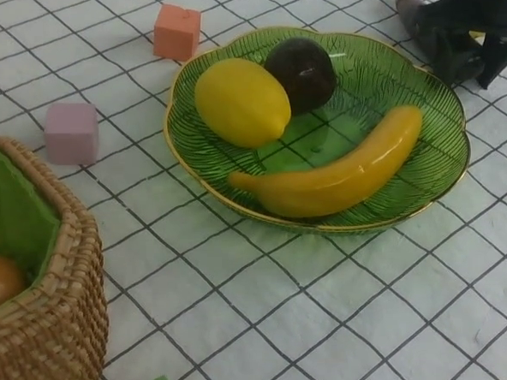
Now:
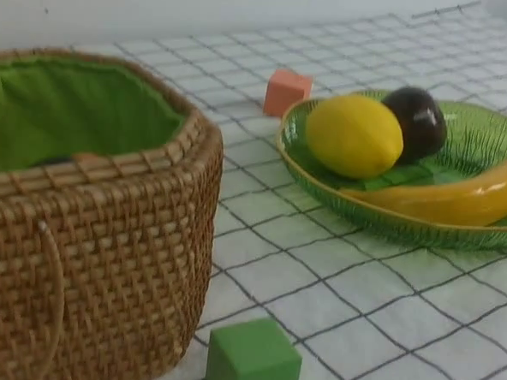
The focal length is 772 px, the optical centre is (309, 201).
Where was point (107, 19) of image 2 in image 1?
out of view
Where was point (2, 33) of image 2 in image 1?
out of view
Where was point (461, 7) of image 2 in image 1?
out of view
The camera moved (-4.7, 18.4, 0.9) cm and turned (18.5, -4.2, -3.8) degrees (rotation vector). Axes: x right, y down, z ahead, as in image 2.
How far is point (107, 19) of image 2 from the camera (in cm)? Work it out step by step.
In image 1: out of view, so can't triangulate
Estimated depth: about 87.5 cm
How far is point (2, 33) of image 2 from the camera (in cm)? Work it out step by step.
In image 1: out of view, so can't triangulate
Estimated depth: about 81.1 cm
